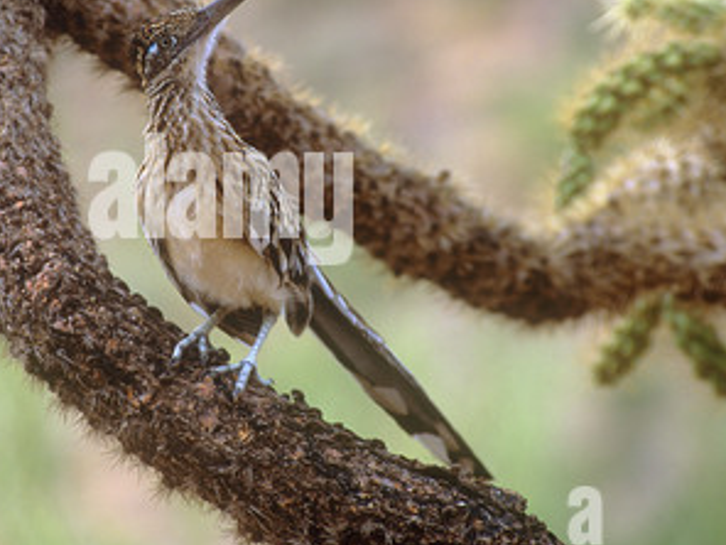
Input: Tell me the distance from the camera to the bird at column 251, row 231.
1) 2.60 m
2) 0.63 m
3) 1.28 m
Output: 3) 1.28 m
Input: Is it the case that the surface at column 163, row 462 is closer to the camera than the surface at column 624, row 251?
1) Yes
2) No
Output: 1) Yes
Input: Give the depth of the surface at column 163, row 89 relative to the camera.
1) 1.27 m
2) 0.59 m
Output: 1) 1.27 m
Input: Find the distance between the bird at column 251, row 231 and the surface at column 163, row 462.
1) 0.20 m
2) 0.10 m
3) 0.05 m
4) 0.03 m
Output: 1) 0.20 m
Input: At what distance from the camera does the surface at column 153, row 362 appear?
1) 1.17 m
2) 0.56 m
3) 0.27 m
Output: 1) 1.17 m
